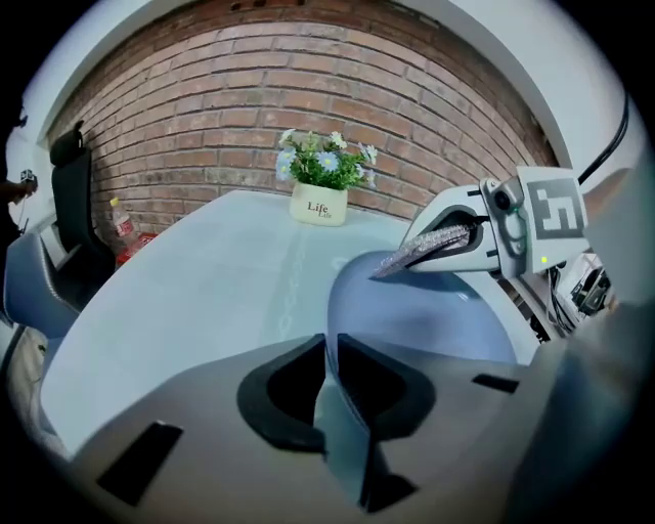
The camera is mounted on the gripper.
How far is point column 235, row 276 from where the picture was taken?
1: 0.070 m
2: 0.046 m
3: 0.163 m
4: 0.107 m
3
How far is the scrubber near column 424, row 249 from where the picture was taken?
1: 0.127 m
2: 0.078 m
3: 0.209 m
1
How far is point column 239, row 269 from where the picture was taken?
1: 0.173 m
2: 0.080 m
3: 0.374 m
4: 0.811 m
1
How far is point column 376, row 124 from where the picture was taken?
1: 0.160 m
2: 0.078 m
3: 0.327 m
3
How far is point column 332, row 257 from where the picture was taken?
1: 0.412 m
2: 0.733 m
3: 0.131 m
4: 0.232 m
4
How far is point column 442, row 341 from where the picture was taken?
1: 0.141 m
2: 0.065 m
1
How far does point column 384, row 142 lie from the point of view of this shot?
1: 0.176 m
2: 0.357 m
2
